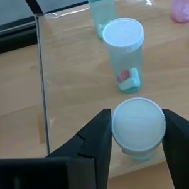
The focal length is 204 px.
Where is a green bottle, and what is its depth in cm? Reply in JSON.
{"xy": [138, 128], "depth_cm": 9.7}
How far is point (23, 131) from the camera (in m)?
0.216
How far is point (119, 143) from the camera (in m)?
0.095
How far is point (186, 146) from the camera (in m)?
0.072
